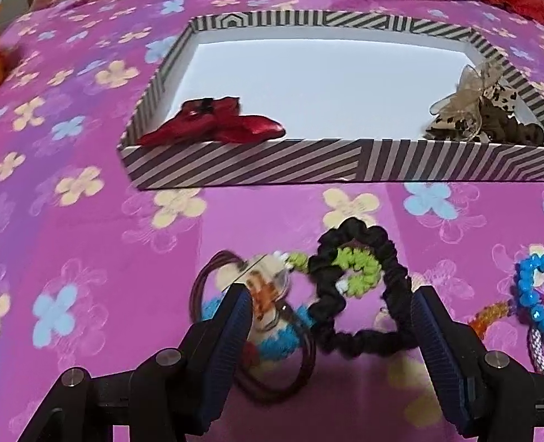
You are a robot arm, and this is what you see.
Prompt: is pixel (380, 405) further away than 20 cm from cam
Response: no

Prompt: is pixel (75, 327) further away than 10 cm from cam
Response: yes

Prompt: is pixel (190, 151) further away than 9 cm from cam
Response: yes

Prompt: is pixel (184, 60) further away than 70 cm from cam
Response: no

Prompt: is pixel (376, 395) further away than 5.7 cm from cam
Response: yes

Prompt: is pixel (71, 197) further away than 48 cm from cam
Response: no

